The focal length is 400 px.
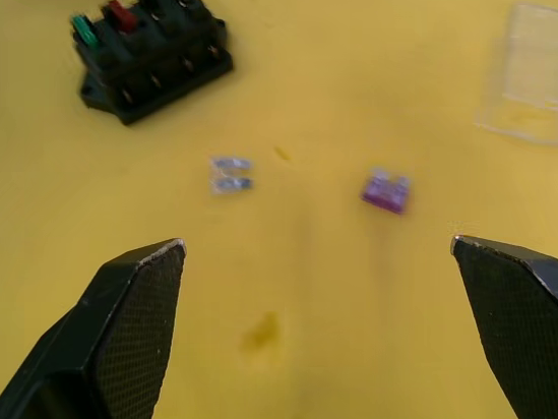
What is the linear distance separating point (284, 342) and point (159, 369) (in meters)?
0.07

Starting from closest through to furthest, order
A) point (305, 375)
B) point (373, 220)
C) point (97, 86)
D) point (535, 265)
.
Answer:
point (535, 265) < point (305, 375) < point (373, 220) < point (97, 86)

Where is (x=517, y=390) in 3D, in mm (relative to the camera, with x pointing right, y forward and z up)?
(46, 75, -35)

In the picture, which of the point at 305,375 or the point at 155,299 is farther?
the point at 305,375

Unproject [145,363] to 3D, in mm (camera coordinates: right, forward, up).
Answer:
(-25, 73, -29)

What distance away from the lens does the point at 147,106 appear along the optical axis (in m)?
0.20

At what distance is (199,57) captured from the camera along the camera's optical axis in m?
0.20

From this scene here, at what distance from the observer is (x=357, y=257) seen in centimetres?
15.9

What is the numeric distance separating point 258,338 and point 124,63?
0.13 meters

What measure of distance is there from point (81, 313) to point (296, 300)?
0.323ft

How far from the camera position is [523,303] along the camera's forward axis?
7.2 centimetres

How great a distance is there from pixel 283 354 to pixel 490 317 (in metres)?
0.08

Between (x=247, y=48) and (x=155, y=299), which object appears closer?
(x=155, y=299)

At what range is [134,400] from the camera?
0.07 m

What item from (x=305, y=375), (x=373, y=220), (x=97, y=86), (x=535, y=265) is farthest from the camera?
(x=97, y=86)

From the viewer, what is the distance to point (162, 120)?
197mm

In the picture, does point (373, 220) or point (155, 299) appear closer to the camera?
point (155, 299)

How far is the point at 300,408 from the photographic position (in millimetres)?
131

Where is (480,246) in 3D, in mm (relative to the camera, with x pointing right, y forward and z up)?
(46, 90, -9)

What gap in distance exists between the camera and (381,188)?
0.554 ft

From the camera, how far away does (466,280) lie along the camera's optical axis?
98 millimetres

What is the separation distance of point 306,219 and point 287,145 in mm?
39

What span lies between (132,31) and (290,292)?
0.14 m
